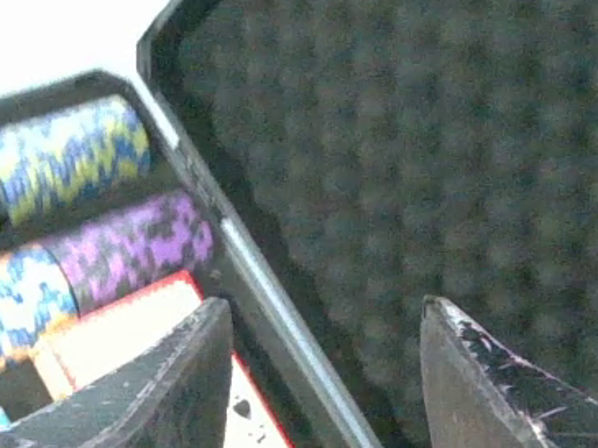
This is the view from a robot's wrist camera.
1. Judging by depth only, is the spot at x=178, y=414 nearer to the viewer than the spot at x=355, y=186?
yes
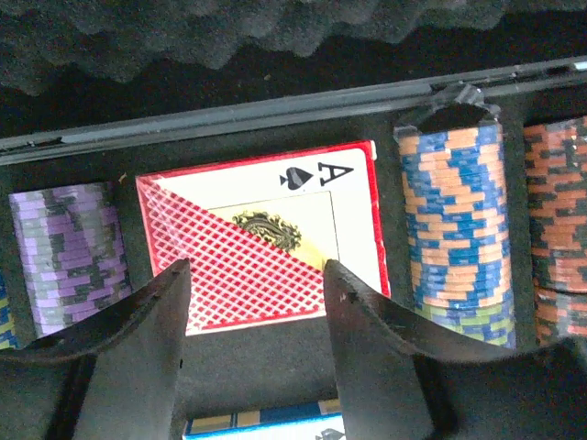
2. Judging by depth only, is the spot at x=117, y=126 nearer to the viewer than the spot at x=548, y=323?
yes
